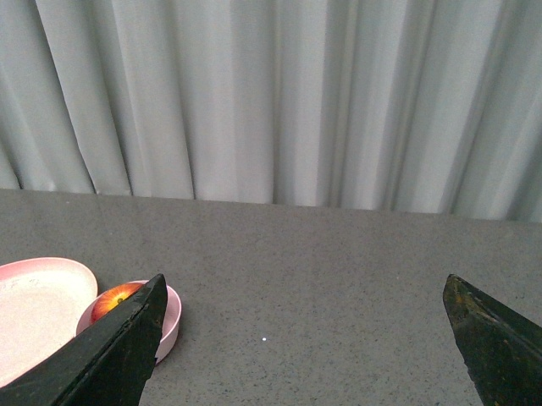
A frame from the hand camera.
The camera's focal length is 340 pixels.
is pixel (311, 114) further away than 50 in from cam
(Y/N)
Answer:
N
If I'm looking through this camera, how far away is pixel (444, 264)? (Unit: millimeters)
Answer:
Roughly 557 mm from the viewpoint.
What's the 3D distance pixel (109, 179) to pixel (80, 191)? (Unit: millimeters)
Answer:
approx 91 mm
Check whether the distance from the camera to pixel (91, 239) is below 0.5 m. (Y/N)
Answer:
N
